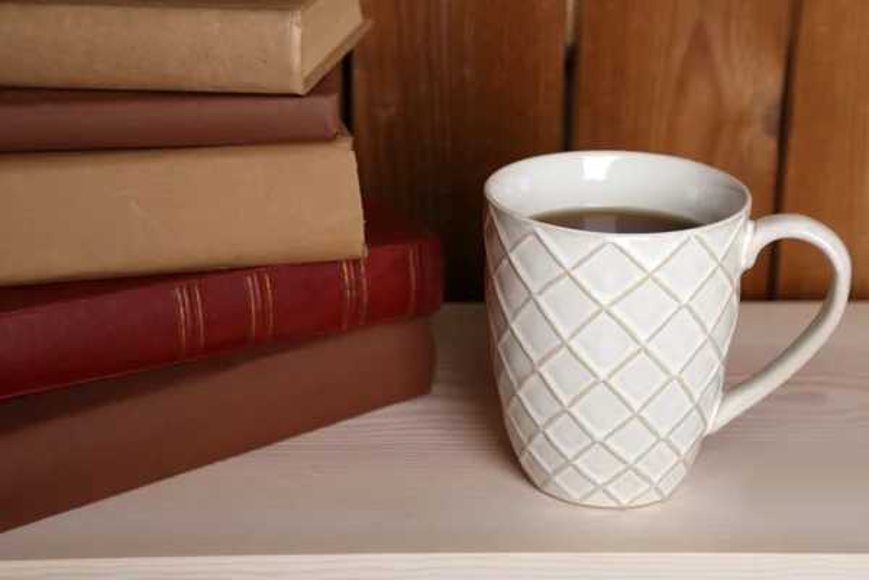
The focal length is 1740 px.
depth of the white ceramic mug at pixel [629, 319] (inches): 22
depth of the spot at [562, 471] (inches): 23
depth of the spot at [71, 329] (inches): 23
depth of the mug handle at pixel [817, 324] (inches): 24
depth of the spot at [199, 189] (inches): 24
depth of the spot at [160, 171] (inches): 24
